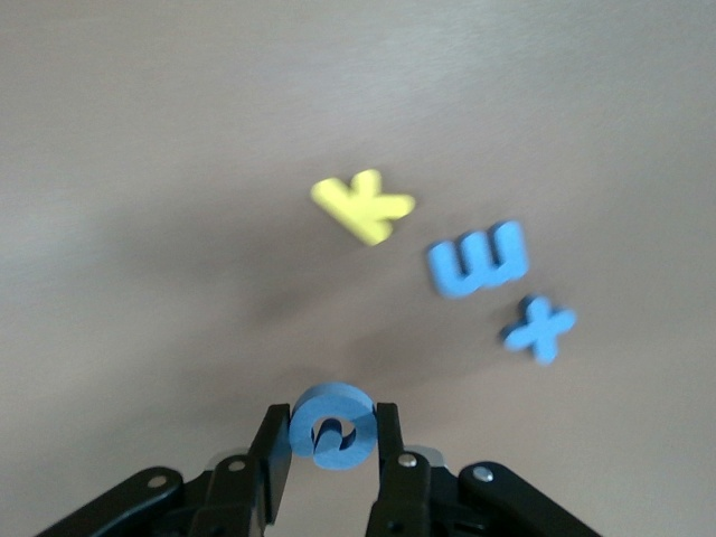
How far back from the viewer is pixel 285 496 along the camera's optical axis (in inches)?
8.30

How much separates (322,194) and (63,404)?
15.2cm

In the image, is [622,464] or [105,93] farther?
[622,464]

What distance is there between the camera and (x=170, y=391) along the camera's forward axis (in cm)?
19.3

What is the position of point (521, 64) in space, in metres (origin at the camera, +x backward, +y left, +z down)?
(-0.162, -0.061, -0.078)

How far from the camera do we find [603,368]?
197 mm

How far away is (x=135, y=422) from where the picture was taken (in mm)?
197

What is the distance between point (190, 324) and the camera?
185 millimetres

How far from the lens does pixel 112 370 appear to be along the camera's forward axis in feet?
0.62

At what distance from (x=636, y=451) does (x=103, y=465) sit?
25.7 cm

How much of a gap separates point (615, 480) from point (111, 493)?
0.23 metres

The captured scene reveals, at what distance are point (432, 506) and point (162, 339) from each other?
135mm

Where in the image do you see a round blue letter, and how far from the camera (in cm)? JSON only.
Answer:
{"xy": [332, 423], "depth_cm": 15.1}

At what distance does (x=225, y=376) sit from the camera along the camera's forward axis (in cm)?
19.2

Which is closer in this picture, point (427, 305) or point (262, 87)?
point (262, 87)

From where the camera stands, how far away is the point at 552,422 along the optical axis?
0.20 m

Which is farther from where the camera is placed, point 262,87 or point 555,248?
point 555,248

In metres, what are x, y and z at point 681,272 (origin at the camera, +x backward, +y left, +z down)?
(-0.186, -0.139, 0.001)
